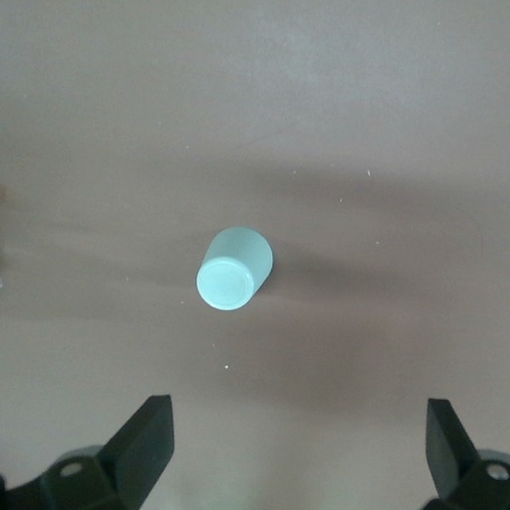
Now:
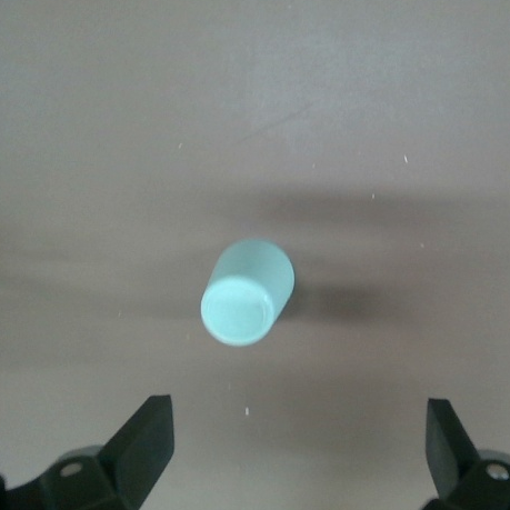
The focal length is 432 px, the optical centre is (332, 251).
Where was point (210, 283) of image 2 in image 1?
[205, 261]
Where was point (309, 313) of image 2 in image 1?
[283, 290]
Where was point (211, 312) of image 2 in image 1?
[204, 284]
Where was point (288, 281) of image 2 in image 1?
[267, 263]
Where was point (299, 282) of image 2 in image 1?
[278, 262]
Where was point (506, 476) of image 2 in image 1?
on the gripper
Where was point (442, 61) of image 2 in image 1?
[404, 97]
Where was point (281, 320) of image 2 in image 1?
[260, 292]
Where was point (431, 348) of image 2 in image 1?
[380, 325]
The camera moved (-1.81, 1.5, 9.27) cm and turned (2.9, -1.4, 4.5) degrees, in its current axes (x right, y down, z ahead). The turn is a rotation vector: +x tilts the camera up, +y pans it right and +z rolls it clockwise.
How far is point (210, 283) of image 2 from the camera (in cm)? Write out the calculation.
In image 1: (205, 261)
Lens distortion: small
Corrected for the turn = (205, 261) rotated by (-2.9, 1.4, -4.5) degrees = (218, 292)
Parallax in y = 292 - 283 = 9 px, too small to triangulate
Estimated depth ≈ 32.7 cm
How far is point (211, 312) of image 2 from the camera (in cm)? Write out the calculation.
In image 1: (204, 284)
Lens distortion: small
Corrected for the turn = (204, 284) rotated by (-2.9, 1.4, -4.5) degrees = (219, 315)
Parallax in x = 219 - 211 = 8 px, too small to triangulate
Estimated depth ≈ 32.0 cm
